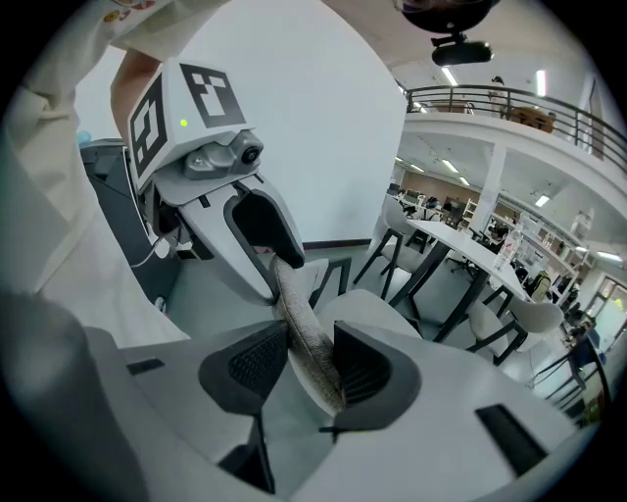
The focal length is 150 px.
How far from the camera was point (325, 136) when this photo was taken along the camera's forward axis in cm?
114.0

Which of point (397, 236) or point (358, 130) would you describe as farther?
point (358, 130)

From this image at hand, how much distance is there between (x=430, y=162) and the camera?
4010 millimetres

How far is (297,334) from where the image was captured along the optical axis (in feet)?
0.333

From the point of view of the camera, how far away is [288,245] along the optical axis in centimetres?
16.3

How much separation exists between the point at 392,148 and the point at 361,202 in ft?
2.575

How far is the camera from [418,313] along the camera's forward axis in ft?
3.491

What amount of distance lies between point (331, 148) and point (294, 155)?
370 millimetres

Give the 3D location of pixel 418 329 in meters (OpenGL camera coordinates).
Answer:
(0.818, -0.615, -0.922)

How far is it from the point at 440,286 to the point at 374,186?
1.517 metres

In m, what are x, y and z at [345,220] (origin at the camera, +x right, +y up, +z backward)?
(0.394, 0.365, -1.753)

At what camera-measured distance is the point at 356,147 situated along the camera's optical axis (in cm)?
130.2

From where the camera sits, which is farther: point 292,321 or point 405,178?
point 405,178

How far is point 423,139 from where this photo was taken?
9.164 ft

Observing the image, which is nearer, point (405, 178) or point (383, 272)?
point (383, 272)

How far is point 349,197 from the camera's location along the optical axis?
1.602m

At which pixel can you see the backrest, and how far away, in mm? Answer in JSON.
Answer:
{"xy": [304, 333], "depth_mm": 102}

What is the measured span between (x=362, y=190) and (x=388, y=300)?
4.028 feet
